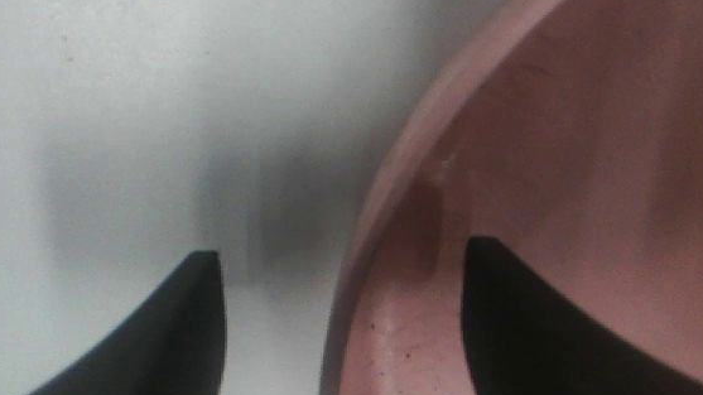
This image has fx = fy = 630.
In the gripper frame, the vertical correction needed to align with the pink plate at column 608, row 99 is 3 cm up.
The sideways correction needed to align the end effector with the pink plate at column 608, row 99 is 5 cm to the right.
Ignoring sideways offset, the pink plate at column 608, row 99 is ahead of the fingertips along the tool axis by 1 cm.
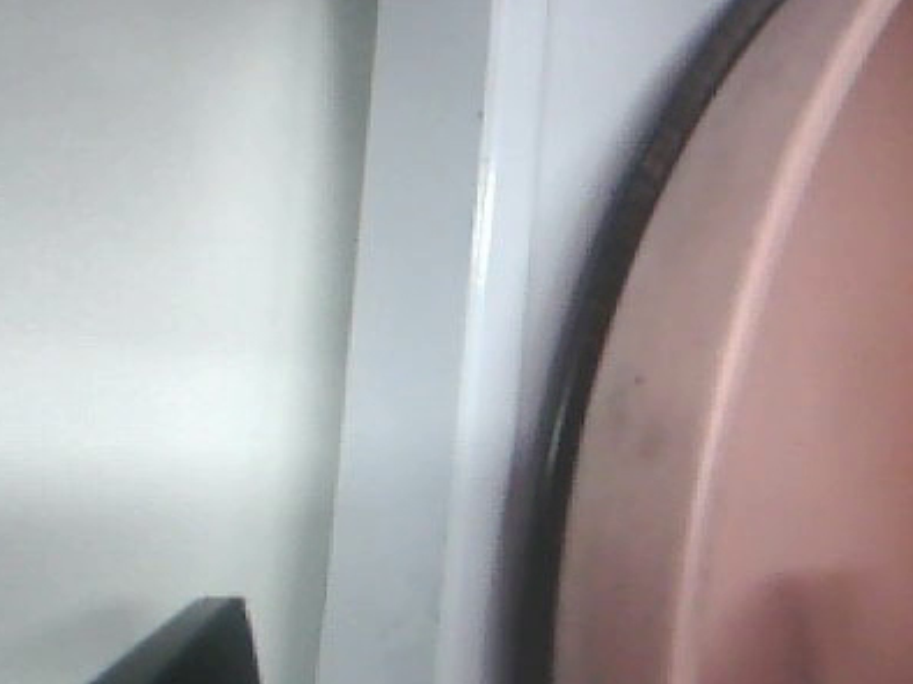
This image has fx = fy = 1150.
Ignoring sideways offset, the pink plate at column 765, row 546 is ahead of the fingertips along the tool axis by 4 cm.
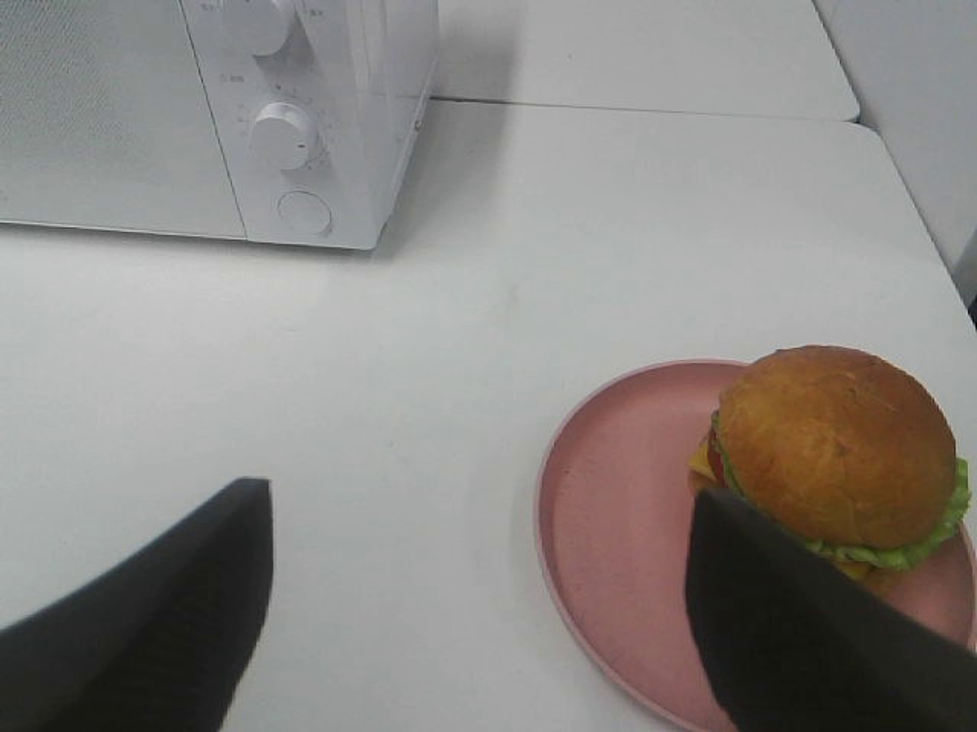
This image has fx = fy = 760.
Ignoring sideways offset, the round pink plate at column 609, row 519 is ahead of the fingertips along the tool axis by 22 cm.
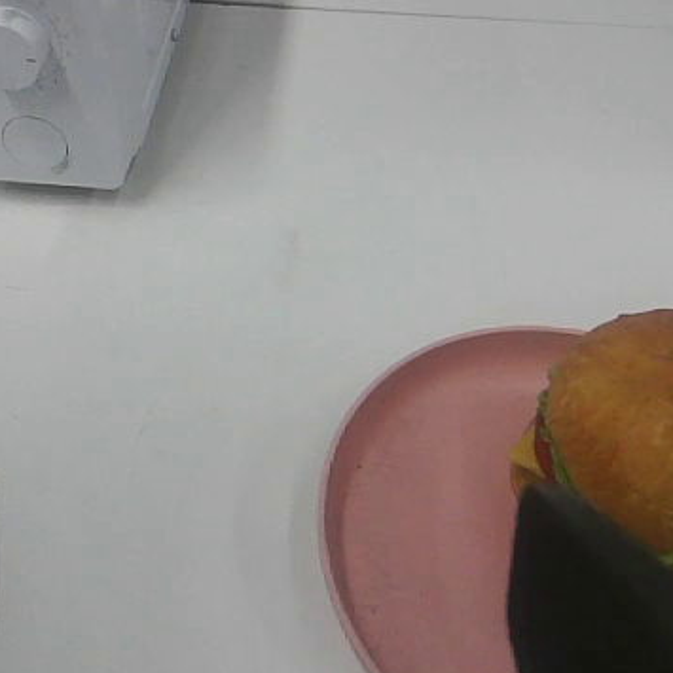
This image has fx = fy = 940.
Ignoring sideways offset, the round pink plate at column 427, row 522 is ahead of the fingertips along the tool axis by 22 cm.
